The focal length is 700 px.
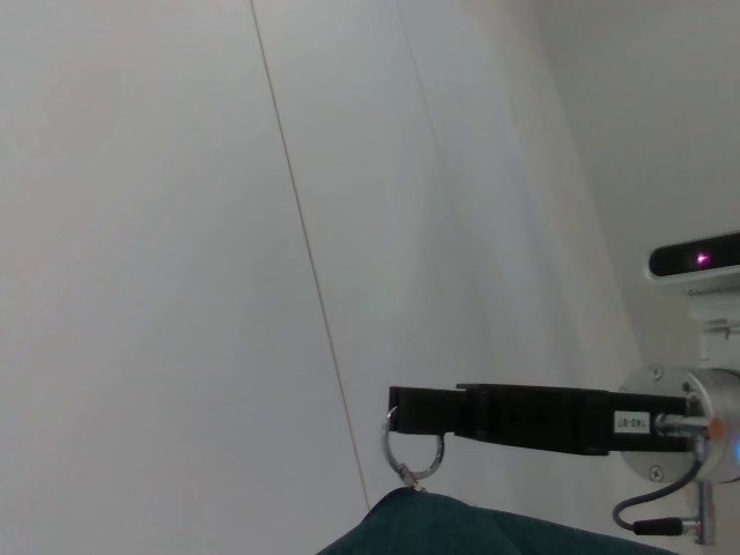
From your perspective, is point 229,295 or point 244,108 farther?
point 244,108

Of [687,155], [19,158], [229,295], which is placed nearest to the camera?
[19,158]

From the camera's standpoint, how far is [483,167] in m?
1.182

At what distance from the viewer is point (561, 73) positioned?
5.647ft

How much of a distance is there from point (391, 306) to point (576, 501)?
488 millimetres

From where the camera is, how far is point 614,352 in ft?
4.738

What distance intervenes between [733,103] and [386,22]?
866mm

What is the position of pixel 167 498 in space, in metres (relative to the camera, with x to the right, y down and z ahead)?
(-0.143, 0.160, 0.519)

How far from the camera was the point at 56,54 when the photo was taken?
561mm

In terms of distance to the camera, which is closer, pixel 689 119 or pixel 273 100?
pixel 273 100

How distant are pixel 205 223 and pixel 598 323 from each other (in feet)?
3.294

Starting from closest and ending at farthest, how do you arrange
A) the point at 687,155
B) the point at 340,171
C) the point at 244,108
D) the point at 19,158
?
the point at 19,158 → the point at 244,108 → the point at 340,171 → the point at 687,155

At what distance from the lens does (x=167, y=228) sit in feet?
1.955

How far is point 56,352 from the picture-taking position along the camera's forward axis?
1.588 feet

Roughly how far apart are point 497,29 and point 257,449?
1146mm

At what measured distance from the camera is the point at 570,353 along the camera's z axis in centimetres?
124.7

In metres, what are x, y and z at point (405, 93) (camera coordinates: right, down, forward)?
(0.062, -0.275, 1.030)

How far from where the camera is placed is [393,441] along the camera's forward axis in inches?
29.88

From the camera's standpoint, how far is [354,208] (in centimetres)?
83.2

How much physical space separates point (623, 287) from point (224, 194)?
120.5cm

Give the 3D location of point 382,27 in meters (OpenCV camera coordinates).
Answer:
(0.028, -0.373, 1.038)

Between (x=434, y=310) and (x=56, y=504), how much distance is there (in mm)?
547

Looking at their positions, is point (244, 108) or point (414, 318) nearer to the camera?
point (244, 108)
